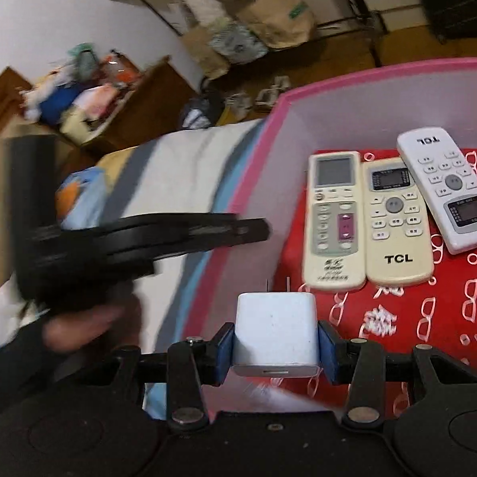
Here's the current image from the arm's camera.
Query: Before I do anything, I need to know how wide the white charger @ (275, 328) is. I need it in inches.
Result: 1.4 in
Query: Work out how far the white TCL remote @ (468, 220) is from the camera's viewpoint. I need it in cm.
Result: 19.9 cm
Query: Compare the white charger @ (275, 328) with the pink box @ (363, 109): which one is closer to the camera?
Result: The white charger
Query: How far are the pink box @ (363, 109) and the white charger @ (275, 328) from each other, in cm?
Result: 23.4 cm
